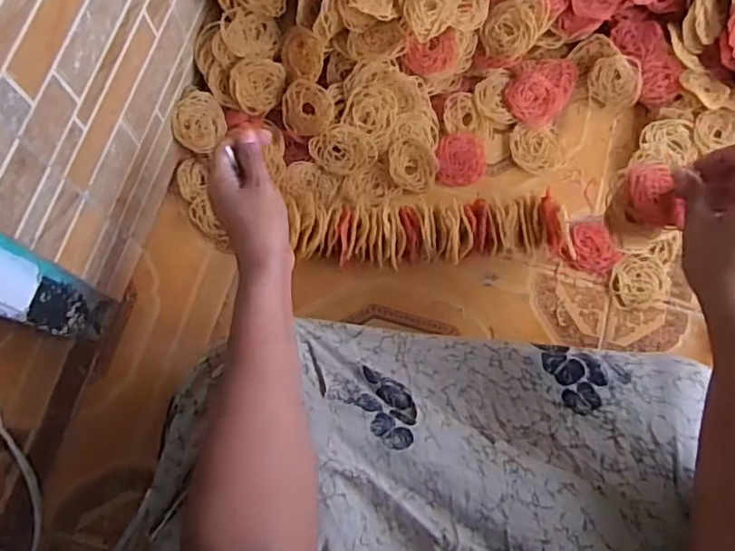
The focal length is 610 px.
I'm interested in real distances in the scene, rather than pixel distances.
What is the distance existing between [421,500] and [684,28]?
586mm

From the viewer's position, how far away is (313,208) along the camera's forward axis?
610 millimetres

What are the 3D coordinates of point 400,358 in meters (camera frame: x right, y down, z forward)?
(0.030, 0.077, 0.564)

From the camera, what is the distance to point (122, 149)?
1.852ft

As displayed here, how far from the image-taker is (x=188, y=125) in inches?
25.87

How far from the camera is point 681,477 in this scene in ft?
1.559

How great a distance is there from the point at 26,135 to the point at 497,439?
1.396 feet

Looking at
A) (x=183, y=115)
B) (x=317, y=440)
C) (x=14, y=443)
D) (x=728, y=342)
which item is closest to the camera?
(x=728, y=342)

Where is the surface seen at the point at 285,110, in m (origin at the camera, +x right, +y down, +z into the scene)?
(-0.090, -0.180, 0.664)

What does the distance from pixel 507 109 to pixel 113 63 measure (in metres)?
0.417

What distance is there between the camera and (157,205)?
2.183 feet

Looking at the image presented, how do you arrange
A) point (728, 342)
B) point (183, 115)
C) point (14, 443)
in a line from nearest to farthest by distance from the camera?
1. point (728, 342)
2. point (14, 443)
3. point (183, 115)

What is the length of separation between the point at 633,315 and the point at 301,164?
1.291ft

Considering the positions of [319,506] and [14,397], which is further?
[14,397]

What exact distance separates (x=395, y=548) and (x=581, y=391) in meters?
0.208

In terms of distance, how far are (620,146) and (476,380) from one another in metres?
0.345

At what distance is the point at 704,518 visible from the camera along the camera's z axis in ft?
1.392

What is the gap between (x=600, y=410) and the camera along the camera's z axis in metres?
0.522

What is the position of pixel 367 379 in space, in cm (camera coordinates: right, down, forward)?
(0.0, 8.9, 52.3)

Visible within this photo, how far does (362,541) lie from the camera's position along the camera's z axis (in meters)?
0.457

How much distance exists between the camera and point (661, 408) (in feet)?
1.679

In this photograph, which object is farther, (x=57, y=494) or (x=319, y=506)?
(x=57, y=494)

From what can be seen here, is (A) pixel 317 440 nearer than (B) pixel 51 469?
Yes
